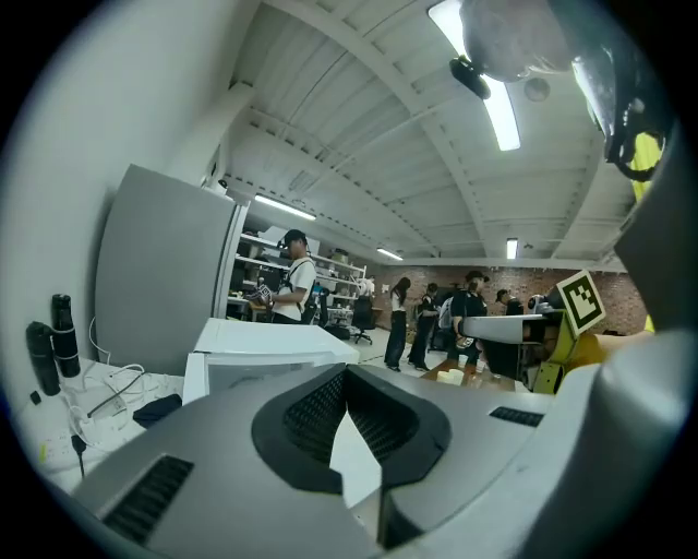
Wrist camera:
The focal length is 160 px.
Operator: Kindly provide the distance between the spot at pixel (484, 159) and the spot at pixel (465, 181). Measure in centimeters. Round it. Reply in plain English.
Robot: The actual distance between the spot at pixel (484, 159) and the spot at pixel (465, 181) is close to 39 centimeters.
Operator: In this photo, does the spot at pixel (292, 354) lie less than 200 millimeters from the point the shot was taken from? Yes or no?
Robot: No.
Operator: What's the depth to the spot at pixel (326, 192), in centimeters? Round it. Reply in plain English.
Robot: From where the picture was taken, the spot at pixel (326, 192) is about 281 centimeters away.
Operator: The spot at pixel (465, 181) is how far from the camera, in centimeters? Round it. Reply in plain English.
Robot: The spot at pixel (465, 181) lies at roughly 170 centimeters from the camera.
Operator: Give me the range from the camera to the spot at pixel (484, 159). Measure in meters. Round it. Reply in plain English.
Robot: The z-distance from the camera to the spot at pixel (484, 159) is 1.32 meters.
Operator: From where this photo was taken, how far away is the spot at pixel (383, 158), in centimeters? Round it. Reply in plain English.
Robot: Measured from the camera, the spot at pixel (383, 158) is 180 centimeters away.
